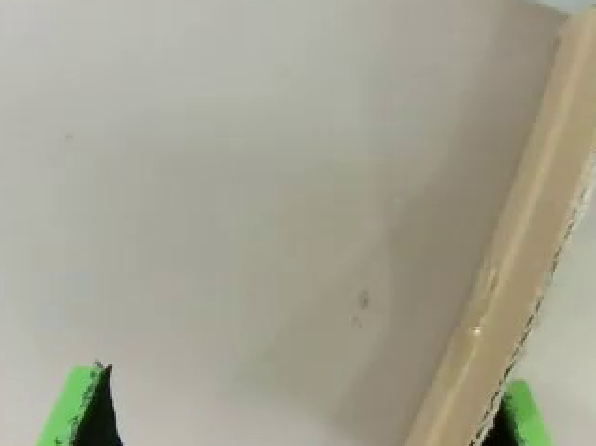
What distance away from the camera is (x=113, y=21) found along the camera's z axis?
0.354 metres

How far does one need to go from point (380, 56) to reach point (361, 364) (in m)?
0.161

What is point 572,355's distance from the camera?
0.326 metres

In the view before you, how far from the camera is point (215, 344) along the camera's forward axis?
376 millimetres

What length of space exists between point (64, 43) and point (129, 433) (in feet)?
0.790

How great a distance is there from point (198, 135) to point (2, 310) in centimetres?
18.1

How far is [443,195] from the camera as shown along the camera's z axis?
1.088 ft

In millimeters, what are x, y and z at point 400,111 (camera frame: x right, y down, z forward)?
(51, -55, 329)

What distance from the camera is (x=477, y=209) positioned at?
0.329 meters

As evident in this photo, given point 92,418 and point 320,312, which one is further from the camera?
point 320,312

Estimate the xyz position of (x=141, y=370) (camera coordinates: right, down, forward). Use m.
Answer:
(-0.093, 0.088, 0.391)

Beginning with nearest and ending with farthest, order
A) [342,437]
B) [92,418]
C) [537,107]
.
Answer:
1. [92,418]
2. [537,107]
3. [342,437]

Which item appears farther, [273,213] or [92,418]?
[273,213]

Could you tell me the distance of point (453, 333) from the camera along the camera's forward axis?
343 mm

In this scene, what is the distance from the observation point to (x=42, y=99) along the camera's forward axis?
14.70 inches

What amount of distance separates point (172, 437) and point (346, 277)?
15.0 cm

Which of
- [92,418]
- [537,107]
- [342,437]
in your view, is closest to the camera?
[92,418]

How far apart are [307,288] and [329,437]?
89 mm

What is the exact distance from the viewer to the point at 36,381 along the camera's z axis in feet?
1.352

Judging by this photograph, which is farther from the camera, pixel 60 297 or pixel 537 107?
pixel 60 297

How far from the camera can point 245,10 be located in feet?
1.103

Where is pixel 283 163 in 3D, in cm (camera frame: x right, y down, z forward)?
(-0.7, -3.1, 34.7)

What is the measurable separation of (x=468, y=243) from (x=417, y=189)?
3.7cm
